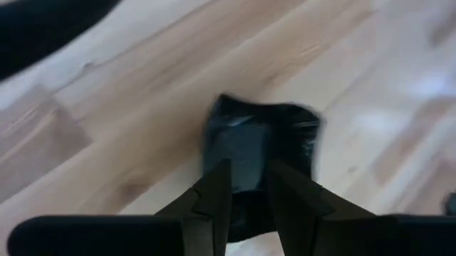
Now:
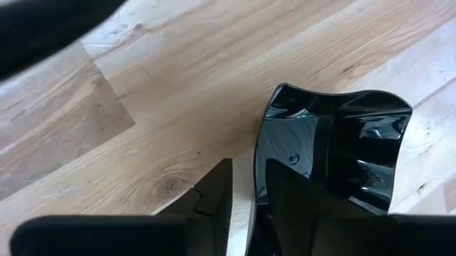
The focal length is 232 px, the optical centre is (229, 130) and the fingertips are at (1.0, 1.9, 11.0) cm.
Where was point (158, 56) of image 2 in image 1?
[108, 85]
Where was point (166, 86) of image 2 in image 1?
[119, 106]
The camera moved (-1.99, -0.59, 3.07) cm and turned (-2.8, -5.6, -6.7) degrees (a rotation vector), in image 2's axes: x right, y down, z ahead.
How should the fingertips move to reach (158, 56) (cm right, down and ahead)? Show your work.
In image 1: (108, 85)
Lens distortion: small, but the point shifts too little to triangulate reliably
Estimated depth ≈ 10.4 cm
Right of the camera = (x - centre x) * depth / focal length = (158 - 229) * 10.4 / 232 = -3.2 cm
Down from the camera = (y - centre y) * depth / focal length = (56 - 130) * 10.4 / 232 = -3.3 cm
From the fingertips = (right, down, depth) - fingertips = (-3.2, -3.3, 10.4) - (1.0, 1.9, 11.0) = (-4.2, -5.2, -0.6) cm
Would closing now pinch that exact spot? no
